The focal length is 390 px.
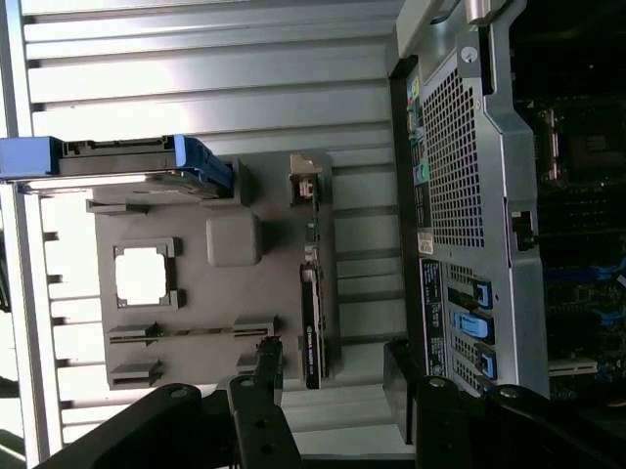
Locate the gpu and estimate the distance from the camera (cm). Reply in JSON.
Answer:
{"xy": [310, 302], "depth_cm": 28.1}

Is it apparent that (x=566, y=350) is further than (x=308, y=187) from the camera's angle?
Yes

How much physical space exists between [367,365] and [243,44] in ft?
1.056

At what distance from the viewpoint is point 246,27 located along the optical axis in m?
0.353

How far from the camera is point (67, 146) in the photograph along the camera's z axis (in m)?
0.202

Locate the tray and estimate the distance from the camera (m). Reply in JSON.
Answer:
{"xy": [265, 283], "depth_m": 0.354}

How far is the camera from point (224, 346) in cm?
35.2

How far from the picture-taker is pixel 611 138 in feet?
1.112

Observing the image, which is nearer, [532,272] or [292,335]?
[532,272]

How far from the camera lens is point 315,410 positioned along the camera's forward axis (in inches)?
14.36

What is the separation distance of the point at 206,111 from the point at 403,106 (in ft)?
0.585

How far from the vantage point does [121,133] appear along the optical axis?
35.5cm

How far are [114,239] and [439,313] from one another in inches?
11.85

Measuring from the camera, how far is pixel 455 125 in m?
0.245

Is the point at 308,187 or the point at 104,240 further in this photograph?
the point at 104,240

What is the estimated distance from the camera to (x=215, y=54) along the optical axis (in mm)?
353

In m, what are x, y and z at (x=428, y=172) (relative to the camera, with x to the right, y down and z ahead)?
(0.092, -0.052, 0.302)

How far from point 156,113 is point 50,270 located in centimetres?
17.7

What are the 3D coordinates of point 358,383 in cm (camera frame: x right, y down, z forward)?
(4.4, 13.7, 36.4)
